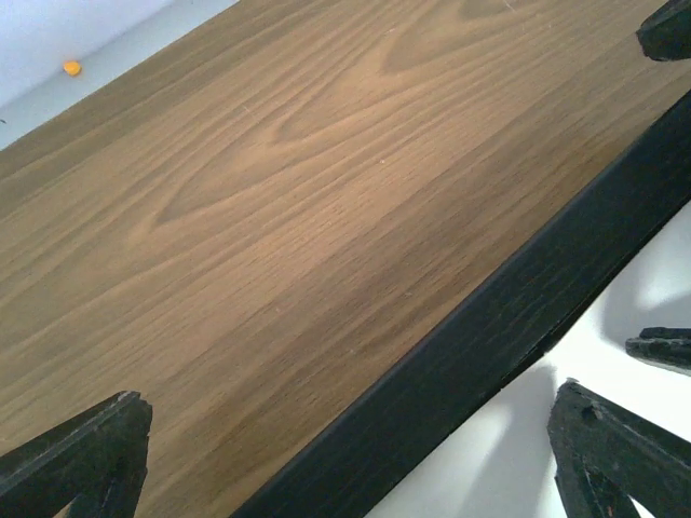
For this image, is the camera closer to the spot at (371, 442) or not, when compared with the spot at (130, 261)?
yes
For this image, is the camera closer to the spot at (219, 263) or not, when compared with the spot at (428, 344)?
no
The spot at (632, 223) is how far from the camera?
around 4.0 in
